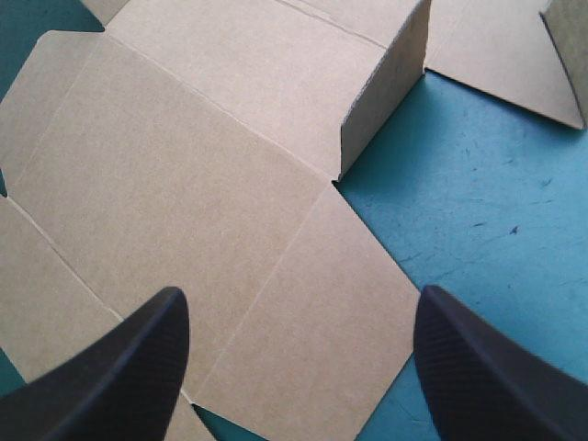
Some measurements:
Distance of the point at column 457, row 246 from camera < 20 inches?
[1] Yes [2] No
[1]
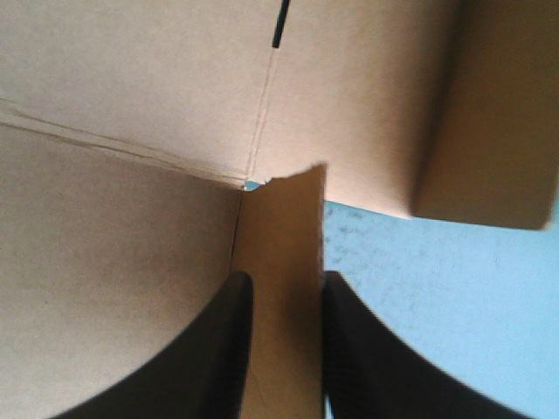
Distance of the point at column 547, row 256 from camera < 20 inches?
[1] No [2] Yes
[2]
